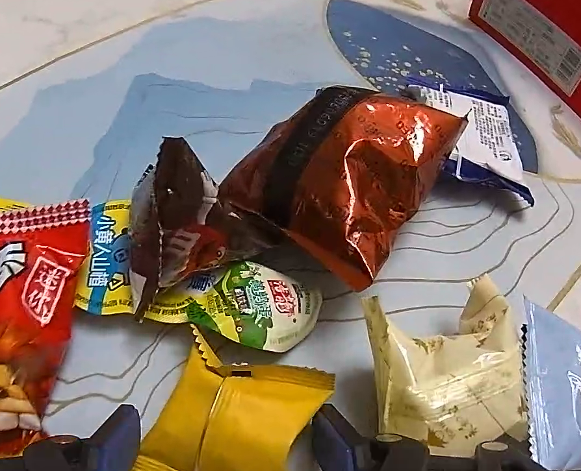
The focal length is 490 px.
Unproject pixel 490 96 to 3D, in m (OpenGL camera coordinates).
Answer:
(0.119, 0.084, -0.262)

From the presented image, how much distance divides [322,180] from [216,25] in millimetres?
178

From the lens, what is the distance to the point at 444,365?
13.8cm

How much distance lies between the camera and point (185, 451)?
136mm

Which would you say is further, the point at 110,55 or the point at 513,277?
the point at 110,55

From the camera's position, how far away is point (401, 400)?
0.133 m

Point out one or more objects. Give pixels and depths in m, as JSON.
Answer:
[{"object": "yellow packet", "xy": [232, 451], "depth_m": 0.132}, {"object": "green jelly cup", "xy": [265, 309], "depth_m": 0.169}, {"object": "copper foil bag", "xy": [349, 185], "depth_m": 0.173}, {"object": "dark brown packet", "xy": [167, 224], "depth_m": 0.153}, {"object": "cream packet", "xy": [447, 380], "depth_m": 0.134}, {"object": "light blue packet", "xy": [577, 393], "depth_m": 0.147}]

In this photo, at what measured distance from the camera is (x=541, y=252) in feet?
0.734

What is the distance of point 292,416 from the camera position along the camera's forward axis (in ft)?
0.447

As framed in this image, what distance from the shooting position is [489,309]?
162mm

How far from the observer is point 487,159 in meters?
0.232

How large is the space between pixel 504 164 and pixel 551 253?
51 mm

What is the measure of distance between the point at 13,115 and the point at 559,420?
293 millimetres

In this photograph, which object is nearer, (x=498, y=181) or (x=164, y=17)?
(x=498, y=181)

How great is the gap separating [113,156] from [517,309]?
0.202m

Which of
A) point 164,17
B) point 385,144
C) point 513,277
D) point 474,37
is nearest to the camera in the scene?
point 385,144

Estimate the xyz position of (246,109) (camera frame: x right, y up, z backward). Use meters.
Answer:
(-0.022, 0.067, -0.251)

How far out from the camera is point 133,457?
121 mm
